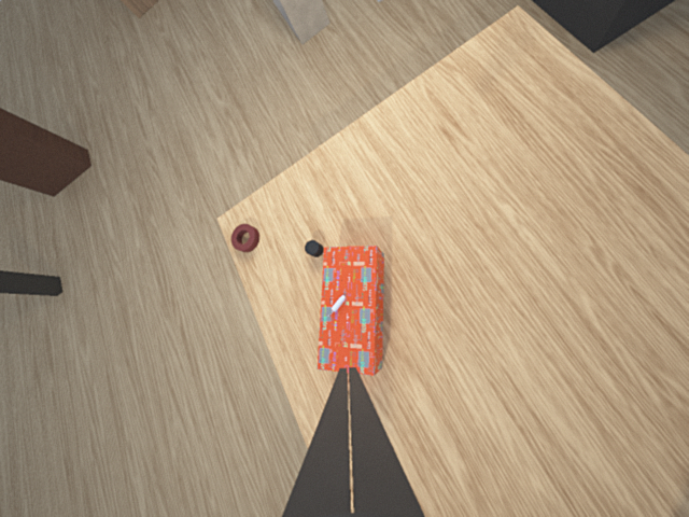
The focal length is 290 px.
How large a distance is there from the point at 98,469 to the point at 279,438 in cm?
106.2

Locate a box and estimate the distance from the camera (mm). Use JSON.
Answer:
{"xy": [357, 311], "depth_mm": 465}

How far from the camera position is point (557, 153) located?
0.483m

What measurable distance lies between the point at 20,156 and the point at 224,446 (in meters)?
2.051

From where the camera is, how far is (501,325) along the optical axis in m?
0.461

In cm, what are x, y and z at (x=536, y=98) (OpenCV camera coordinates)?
(33.9, -28.2, 51.0)

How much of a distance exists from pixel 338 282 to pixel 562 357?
35.4cm

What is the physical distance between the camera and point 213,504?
4.109 ft

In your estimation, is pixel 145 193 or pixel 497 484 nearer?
pixel 497 484

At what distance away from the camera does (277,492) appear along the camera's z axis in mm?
1179

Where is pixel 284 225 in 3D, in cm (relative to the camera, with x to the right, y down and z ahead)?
(-12.8, -7.0, 62.0)

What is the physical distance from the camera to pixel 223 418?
1315 mm

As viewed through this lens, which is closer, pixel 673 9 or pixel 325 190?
pixel 325 190

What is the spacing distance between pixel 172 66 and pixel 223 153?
0.861m

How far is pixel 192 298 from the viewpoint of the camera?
1496 millimetres

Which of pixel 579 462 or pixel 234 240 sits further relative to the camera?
pixel 234 240

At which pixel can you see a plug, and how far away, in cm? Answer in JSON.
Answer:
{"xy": [337, 305], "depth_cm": 46.9}

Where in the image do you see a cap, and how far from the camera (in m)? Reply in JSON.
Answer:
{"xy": [313, 248], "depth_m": 0.558}

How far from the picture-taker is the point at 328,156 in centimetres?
61.8

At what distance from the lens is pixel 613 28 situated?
40.81 inches
